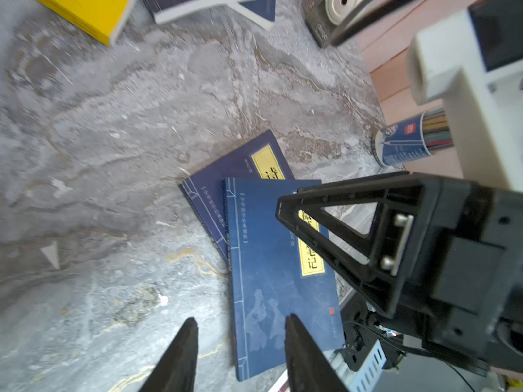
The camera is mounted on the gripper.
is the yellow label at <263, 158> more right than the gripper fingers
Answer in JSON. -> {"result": true}
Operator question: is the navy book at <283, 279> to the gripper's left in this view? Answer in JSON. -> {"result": false}
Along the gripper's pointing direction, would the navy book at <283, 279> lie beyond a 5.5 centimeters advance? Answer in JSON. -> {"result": true}
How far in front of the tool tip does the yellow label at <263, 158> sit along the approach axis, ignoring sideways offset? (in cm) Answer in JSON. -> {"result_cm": 18.6}
